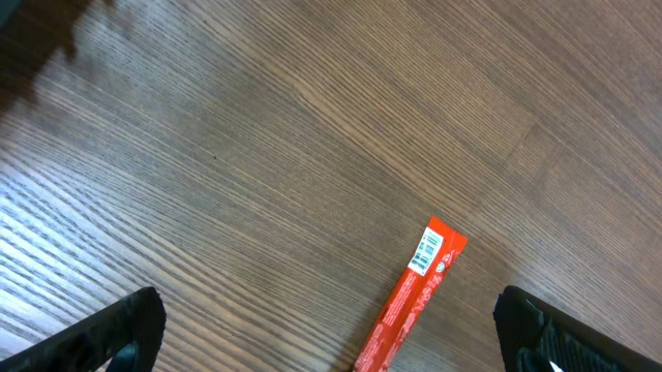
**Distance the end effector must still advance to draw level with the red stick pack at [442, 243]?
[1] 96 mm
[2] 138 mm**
2

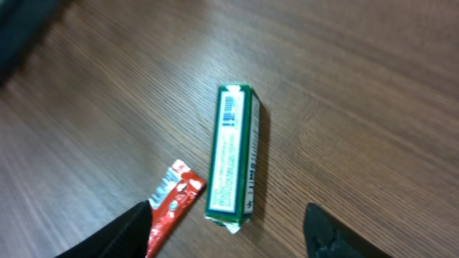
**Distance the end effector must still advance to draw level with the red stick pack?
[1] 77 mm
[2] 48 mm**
1

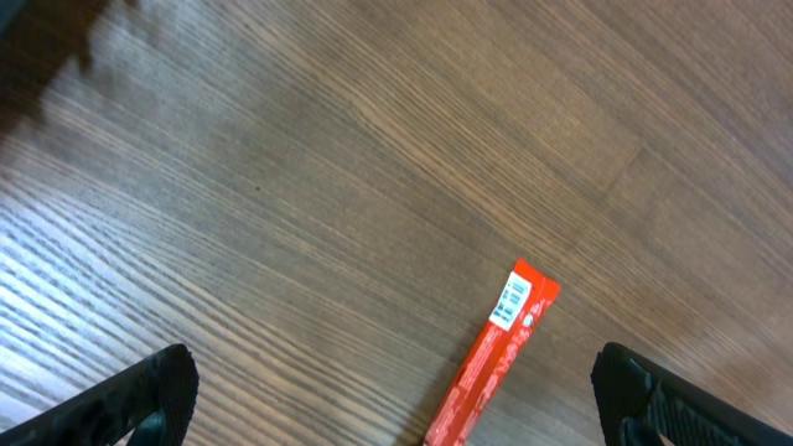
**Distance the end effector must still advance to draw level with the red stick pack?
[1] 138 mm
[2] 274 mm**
1

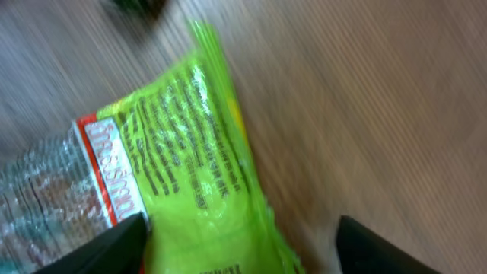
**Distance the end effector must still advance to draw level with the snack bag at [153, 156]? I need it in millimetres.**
9 mm

